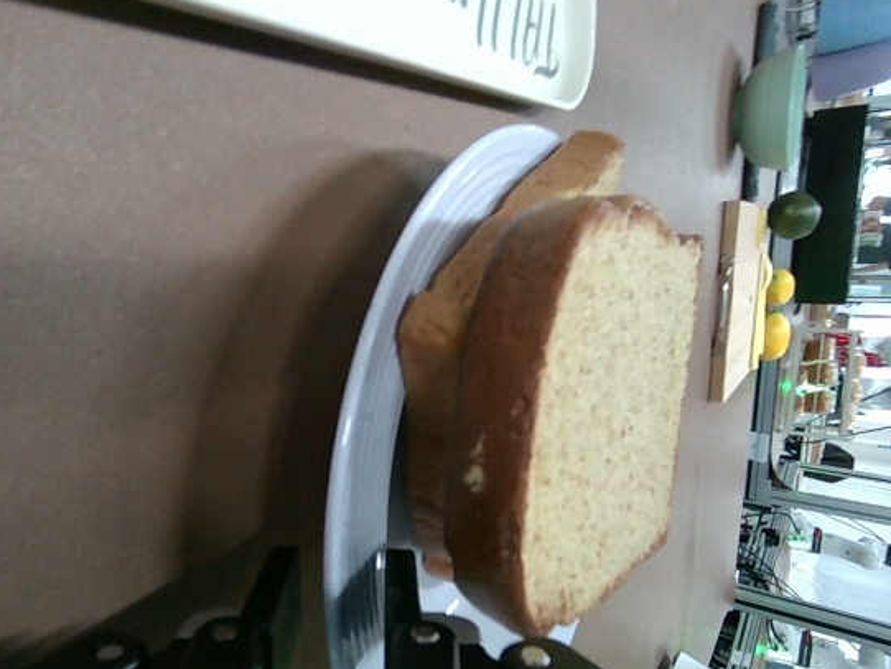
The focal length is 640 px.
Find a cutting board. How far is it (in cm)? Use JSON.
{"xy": [745, 236], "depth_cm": 76.6}
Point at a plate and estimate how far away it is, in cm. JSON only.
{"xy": [368, 516], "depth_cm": 14.7}
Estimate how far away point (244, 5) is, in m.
0.130
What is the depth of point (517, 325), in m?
0.130
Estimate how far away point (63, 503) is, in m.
0.121
